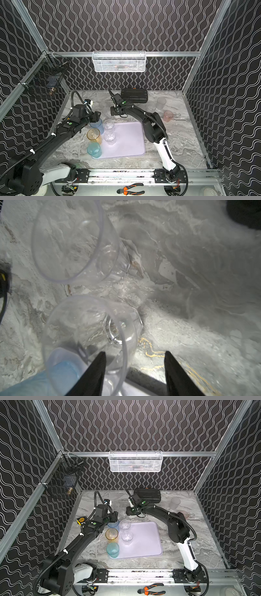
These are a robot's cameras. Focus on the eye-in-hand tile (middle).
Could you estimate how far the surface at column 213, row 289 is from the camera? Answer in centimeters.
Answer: 13.4cm.
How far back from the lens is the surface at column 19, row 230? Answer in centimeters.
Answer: Its depth is about 26.4cm.
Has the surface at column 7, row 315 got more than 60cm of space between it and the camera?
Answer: no
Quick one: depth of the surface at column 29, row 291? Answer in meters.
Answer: Looks like 0.245m.
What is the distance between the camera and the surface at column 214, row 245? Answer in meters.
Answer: Roughly 0.134m from the viewpoint.
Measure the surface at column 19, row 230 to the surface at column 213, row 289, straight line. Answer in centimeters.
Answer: About 40.9cm, straight-line.
